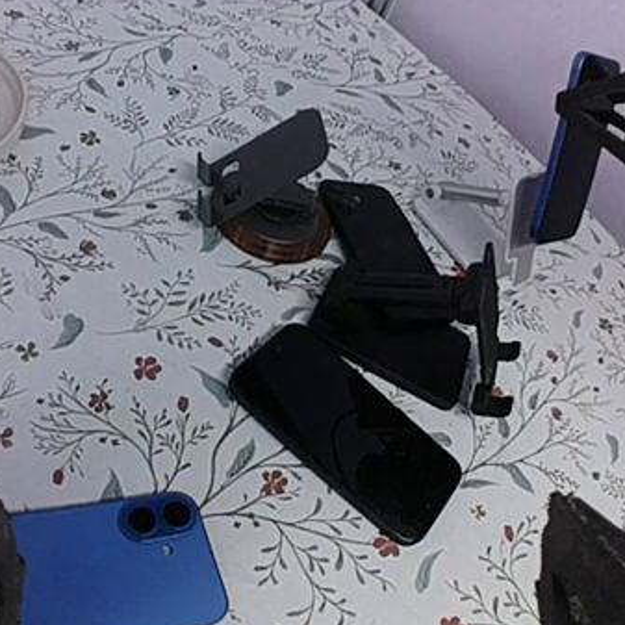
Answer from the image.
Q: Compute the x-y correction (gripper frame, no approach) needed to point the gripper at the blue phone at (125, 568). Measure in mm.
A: Left 72mm and down 170mm
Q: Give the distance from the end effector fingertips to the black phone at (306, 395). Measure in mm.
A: About 273mm
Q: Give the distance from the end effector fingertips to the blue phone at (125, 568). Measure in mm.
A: About 210mm
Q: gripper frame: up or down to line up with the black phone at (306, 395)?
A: Down
